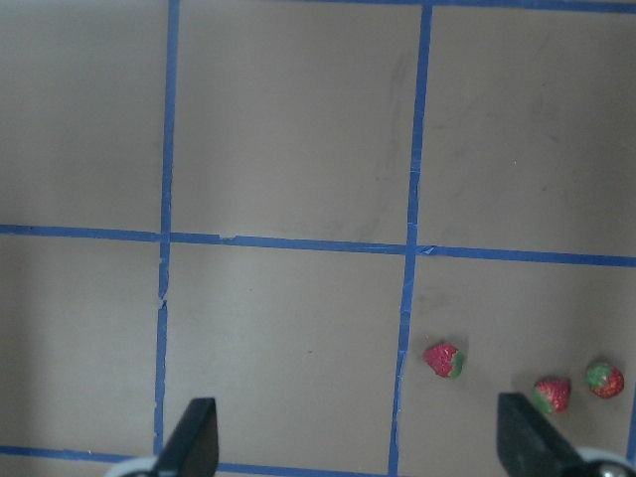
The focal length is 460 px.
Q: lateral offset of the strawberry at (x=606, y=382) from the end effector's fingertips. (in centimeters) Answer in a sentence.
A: Compared with the fingertips, the strawberry at (x=606, y=382) sits off to the side by 25.2 cm right.
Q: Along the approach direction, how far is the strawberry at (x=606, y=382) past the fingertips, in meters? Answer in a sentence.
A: The approach-axis offset between the TCP and the strawberry at (x=606, y=382) is 0.260 m.
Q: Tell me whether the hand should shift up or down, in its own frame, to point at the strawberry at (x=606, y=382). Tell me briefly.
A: It's down in the gripper's frame.
